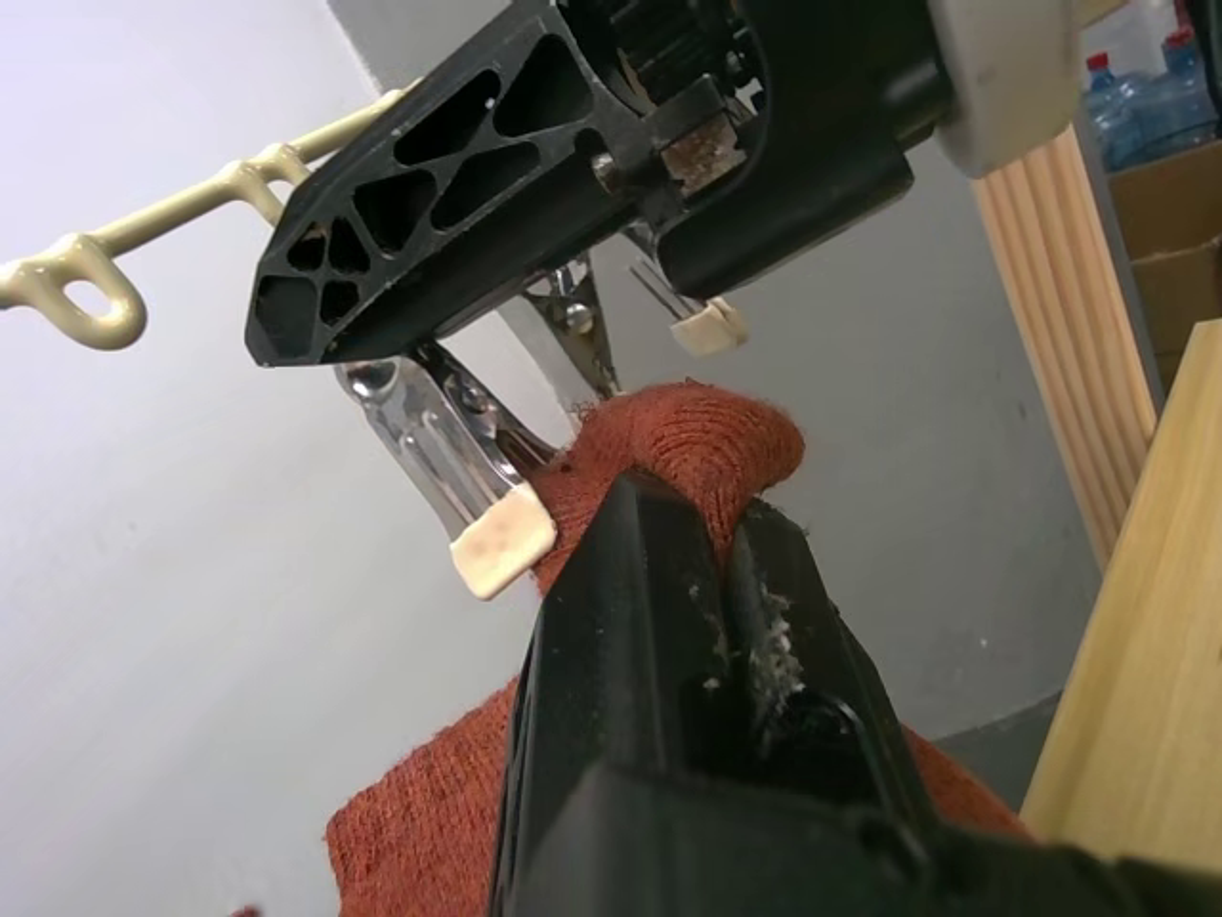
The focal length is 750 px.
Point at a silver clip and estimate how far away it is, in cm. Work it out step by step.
Position in the image: (464, 449)
Endpoints: (414, 482), (513, 419)
Apparent span = √((513 − 414)² + (482 − 419)²) = 117 px
Actual span ≈ 2.0 cm
Depth = focal length × actual span / apparent span = 750 × 2.0 / 117 = 12.8 cm
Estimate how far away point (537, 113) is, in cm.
8.6
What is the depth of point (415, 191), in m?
0.095
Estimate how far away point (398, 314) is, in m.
0.104
